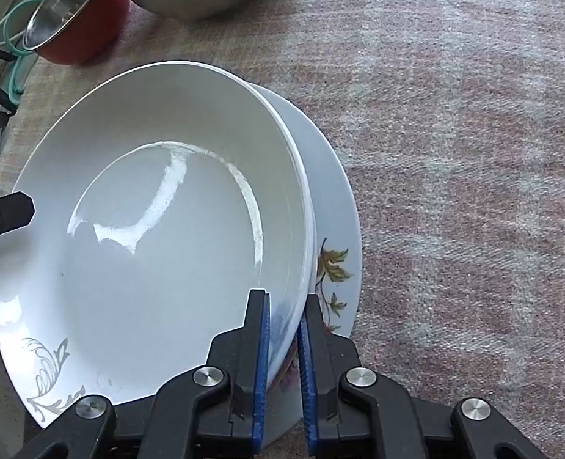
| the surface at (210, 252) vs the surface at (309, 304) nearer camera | the surface at (309, 304) |
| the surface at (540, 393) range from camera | 12.8 cm |
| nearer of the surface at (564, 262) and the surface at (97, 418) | the surface at (97, 418) |
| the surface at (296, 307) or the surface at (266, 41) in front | the surface at (296, 307) |
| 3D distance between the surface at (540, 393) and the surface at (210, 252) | 16.3 cm |
